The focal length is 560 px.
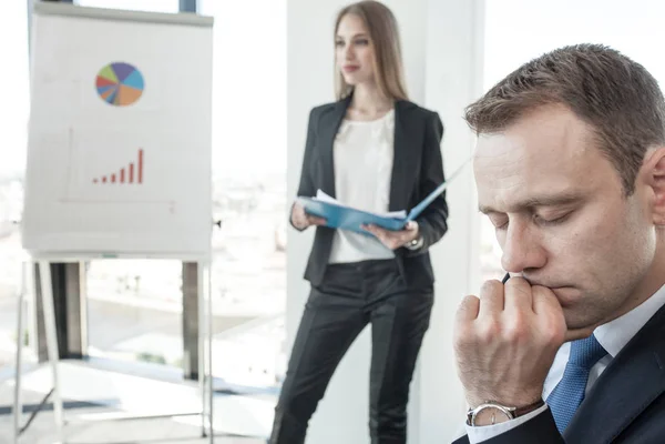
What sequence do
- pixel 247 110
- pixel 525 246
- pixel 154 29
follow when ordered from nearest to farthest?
1. pixel 525 246
2. pixel 154 29
3. pixel 247 110

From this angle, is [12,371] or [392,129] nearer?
[392,129]

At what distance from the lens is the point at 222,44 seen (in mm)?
2832

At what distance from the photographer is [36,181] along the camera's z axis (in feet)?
7.11

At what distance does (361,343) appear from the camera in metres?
2.38

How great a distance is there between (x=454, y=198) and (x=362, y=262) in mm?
476

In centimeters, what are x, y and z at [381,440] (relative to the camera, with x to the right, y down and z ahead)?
(20, 90, 230)

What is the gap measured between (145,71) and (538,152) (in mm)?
1792

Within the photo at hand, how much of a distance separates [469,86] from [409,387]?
1265 millimetres

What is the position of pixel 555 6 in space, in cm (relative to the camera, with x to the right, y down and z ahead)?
(87, -84, 218)

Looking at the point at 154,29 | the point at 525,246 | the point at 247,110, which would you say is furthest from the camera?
the point at 247,110

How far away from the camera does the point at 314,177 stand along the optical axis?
2285 mm

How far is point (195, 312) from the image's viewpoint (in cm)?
318

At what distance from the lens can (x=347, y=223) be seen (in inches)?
85.9

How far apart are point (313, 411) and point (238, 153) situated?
1330mm

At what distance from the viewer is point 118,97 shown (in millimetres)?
2189

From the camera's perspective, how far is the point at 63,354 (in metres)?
3.33

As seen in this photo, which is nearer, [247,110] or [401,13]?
[401,13]

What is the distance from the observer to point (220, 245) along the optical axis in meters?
3.07

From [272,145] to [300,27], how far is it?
0.67m

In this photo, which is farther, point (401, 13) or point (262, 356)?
point (262, 356)

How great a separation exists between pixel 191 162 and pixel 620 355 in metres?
1.78

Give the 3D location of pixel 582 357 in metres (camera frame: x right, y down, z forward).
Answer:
(0.40, 0.22, 0.90)
